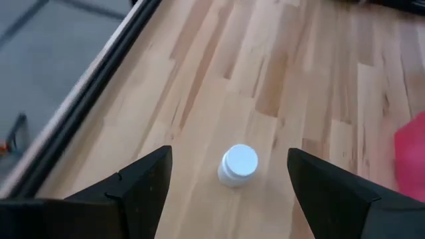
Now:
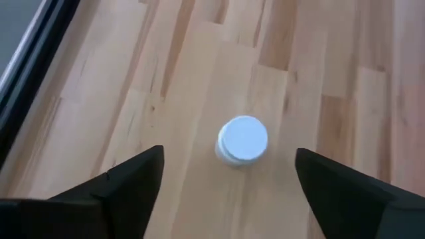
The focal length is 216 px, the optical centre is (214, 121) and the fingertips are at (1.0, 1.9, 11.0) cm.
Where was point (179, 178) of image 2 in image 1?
[187, 192]
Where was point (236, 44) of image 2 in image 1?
[238, 95]
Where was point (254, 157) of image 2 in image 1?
[248, 175]
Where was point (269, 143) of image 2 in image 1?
[259, 170]
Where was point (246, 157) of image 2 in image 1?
[241, 173]
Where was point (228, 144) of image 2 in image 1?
[229, 162]
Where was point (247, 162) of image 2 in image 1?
[242, 179]
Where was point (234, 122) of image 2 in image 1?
[234, 147]
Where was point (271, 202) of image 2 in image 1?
[260, 219]
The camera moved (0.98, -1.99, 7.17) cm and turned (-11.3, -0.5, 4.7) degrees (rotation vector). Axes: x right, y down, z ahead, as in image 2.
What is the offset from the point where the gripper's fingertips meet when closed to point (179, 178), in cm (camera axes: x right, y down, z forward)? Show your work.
Match in image 1: (187, 192)
Lens distortion: small
Corrected for the turn = (187, 192) rotated by (11.3, 0.5, -4.7) degrees = (194, 149)
Shift in y = 149 − 178 = -29 px
Pixels from centre = 149 − 121 = 28 px
Depth = (focal length × move down − pixels from centre × move ahead) / shift = (216 × (-1.99) − 28 × 7.17) / (-29) = (-429.84 − 200.76) / (-29) = -630.6 / (-29) = 21.7 cm
Right of the camera = (x − centre x) × depth / focal length = (179 − 214) × 21.7 / 216 = -3.5 cm
Down from the camera = (y − centre y) × depth / focal length = (178 − 121) × 21.7 / 216 = 5.7 cm
Offset = (right, down, depth) − fingertips = (-3.5, 5.7, 21.7) − (1.0, 1.9, 11.0) = (-4.5, 3.8, 10.7) cm
Between the fingers? no
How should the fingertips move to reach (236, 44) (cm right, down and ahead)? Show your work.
Match in image 1: (238, 95)
Lens distortion: small
Corrected for the turn = (238, 95) rotated by (11.3, 0.5, -4.7) degrees = (237, 48)
Shift in y = 48 − 44 = 4 px, too small to triangulate
Estimated depth ≈ 26.7 cm
Right of the camera = (x − centre x) × depth / focal length = (236 − 214) × 26.7 / 216 = 2.7 cm
Down from the camera = (y − centre y) × depth / focal length = (44 − 121) × 26.7 / 216 = -9.5 cm
Offset = (right, down, depth) − fingertips = (2.7, -9.5, 26.7) − (1.0, 1.9, 11.0) = (1.7, -11.4, 15.7) cm
Between the fingers? no
